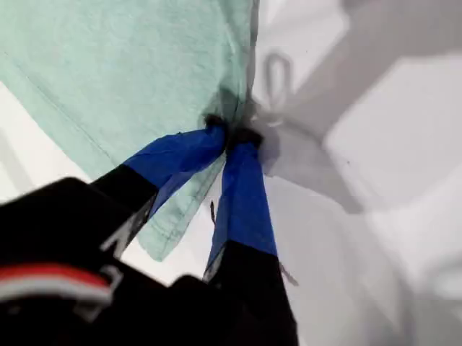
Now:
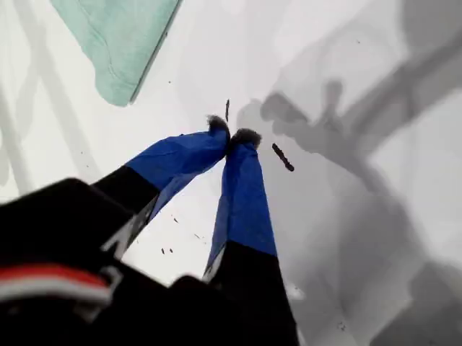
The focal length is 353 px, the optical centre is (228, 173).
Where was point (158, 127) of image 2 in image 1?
[163, 253]
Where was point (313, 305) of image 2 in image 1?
out of view
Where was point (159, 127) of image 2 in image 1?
[165, 253]
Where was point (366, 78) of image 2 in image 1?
[377, 240]
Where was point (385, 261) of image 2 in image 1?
out of view
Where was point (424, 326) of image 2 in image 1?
out of view
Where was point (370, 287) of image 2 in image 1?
out of view
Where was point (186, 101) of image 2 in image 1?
[190, 233]
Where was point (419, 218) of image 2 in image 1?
out of view
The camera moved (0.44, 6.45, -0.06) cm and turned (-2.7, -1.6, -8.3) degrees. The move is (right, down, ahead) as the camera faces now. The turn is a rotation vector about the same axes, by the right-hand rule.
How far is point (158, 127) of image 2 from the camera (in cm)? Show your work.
Match in image 1: (163, 253)
Lens distortion: small
Corrected for the turn = (163, 253) rotated by (2.7, 1.6, 8.3) degrees = (164, 226)
Parallax in y = 226 − 127 = 99 px
Pixels from centre = 226 − 173 = 53 px
Depth = (focal length × move down − pixels from centre × move ahead) / parallax = (353 × 6.45 − 53 × (-0.06)) / 99 = (2276.85 − (-3.18)) / 99 = 2280.03 / 99 = 23.0 cm
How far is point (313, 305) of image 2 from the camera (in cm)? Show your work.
Match in image 1: out of view, so can't triangulate
Depth ≈ 17.5 cm
